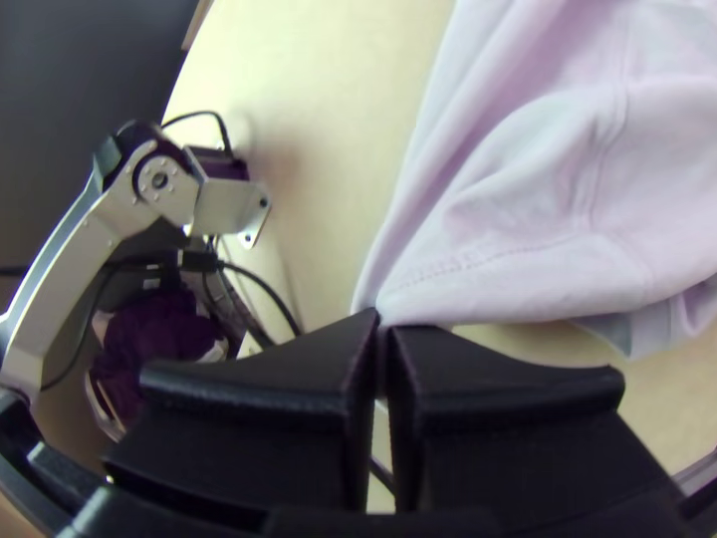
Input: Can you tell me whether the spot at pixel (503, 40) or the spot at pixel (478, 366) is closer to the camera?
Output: spot at pixel (478, 366)
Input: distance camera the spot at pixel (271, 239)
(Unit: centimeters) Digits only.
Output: 29.3
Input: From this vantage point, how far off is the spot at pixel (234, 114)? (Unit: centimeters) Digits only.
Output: 31.2
